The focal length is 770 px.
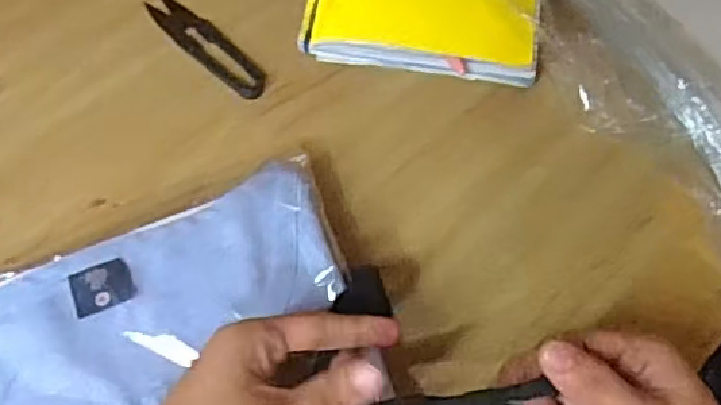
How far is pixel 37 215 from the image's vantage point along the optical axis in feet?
1.443

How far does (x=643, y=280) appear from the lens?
0.417 m

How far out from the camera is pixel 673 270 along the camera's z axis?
41.8 centimetres

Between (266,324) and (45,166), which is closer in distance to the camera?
(266,324)

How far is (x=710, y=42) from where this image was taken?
1.364ft

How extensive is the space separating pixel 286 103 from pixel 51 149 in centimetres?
13.7

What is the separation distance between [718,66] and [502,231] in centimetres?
15.1

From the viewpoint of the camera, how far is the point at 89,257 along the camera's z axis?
38.3 cm

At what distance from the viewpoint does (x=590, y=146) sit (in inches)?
17.82

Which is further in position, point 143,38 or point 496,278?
point 143,38

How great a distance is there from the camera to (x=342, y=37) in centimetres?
46.9

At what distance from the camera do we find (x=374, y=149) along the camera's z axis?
456 mm

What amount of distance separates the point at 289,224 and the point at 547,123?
0.176 metres

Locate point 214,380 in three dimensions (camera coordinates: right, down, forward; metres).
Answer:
(-0.055, 0.066, 0.298)

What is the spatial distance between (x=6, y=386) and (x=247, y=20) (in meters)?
0.251

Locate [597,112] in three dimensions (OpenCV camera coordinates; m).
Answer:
(0.143, -0.054, 0.454)

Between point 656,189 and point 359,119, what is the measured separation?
18.0 cm

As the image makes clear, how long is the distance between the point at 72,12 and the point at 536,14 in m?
0.295

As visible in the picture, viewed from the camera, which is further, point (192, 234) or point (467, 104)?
point (467, 104)

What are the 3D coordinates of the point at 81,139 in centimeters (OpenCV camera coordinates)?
(-16.2, -3.7, 45.7)

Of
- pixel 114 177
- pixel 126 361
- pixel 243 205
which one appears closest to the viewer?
pixel 126 361

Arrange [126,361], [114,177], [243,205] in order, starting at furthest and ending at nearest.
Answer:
[114,177] → [243,205] → [126,361]

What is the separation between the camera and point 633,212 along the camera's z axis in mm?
437
